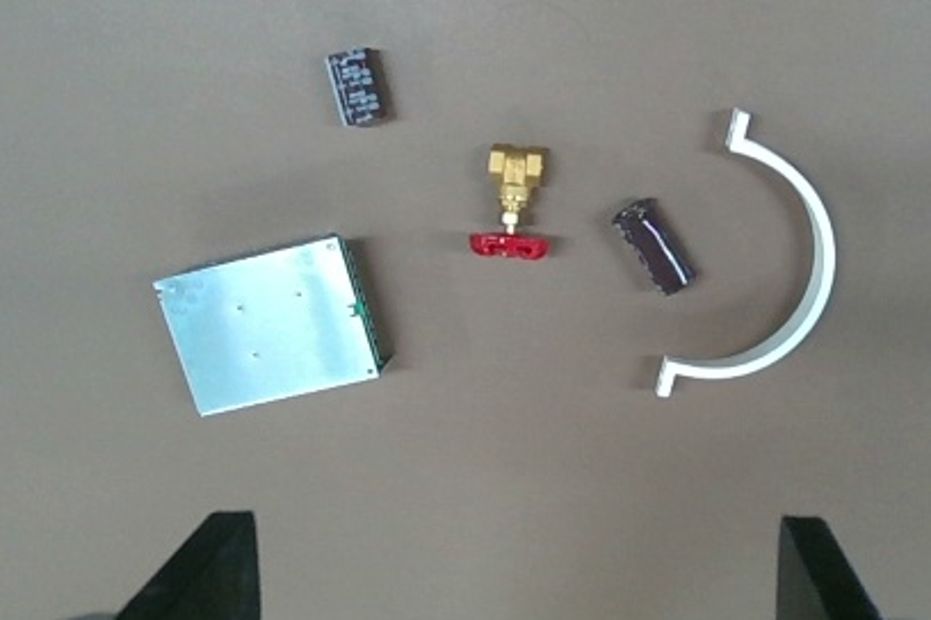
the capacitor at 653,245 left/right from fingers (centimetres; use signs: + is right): 6.2
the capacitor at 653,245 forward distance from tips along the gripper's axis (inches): 16.5
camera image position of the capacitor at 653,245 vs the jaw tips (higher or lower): higher
